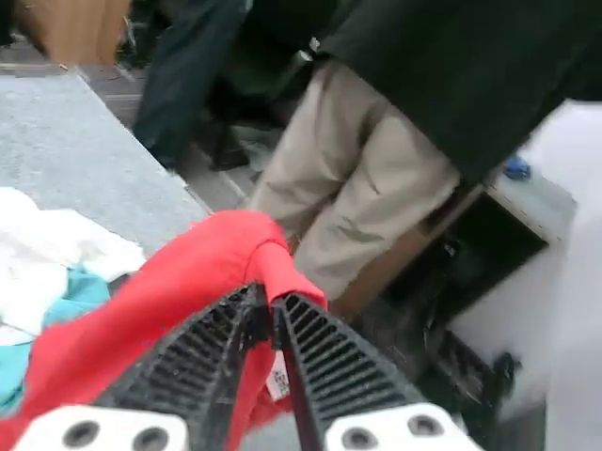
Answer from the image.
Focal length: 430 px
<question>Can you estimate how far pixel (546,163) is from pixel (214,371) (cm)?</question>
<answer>about 132.8 centimeters</answer>
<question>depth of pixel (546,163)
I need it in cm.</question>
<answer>about 119.5 centimeters</answer>
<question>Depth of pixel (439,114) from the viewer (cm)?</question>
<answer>about 58.5 centimeters</answer>
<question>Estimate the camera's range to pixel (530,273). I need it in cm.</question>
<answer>about 112.6 centimeters</answer>
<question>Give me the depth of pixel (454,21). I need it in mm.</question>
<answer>about 539 millimeters</answer>
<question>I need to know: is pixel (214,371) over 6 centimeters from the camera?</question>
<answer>yes</answer>
